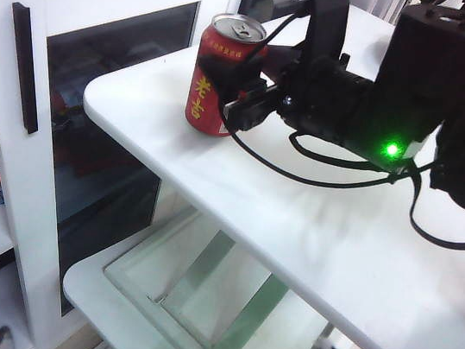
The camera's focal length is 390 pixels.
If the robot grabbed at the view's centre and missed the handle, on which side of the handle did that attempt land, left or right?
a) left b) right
b
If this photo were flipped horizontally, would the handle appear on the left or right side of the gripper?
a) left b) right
b
